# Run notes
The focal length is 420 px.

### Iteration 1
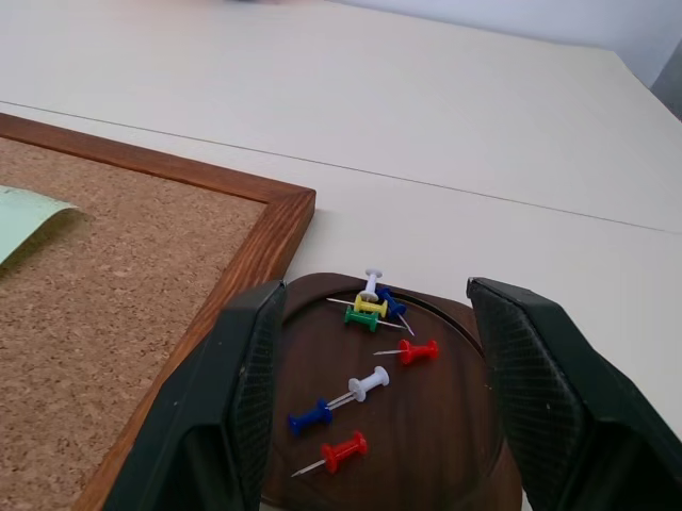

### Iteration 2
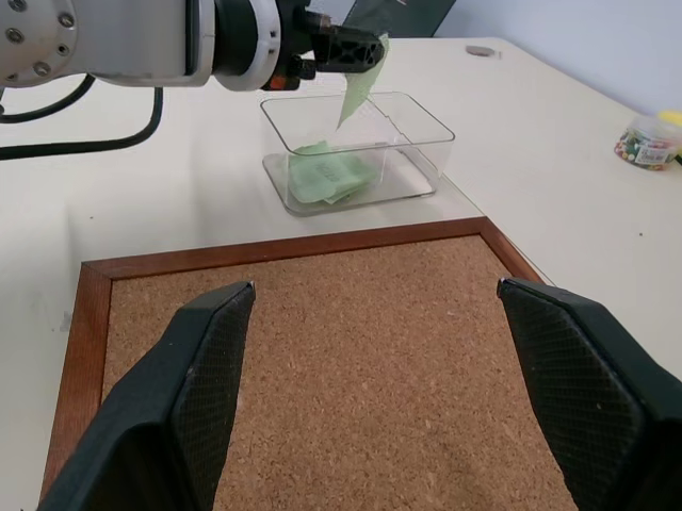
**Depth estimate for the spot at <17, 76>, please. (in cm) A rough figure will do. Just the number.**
18

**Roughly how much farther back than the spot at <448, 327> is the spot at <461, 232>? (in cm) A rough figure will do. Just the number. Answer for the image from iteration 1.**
5

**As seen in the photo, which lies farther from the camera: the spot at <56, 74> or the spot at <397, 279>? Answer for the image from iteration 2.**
spot at <397, 279>

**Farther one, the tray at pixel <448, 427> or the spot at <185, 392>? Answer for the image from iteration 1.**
tray at pixel <448, 427>

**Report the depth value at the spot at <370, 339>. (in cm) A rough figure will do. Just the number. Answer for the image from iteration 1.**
16

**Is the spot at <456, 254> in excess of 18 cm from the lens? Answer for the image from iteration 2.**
yes

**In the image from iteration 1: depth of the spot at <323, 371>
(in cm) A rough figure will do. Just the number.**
15

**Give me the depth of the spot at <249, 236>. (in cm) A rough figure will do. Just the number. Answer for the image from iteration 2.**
31

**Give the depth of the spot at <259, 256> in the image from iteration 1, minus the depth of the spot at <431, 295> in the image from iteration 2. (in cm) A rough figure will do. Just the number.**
-10

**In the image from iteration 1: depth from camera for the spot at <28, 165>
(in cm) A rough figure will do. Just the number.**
20

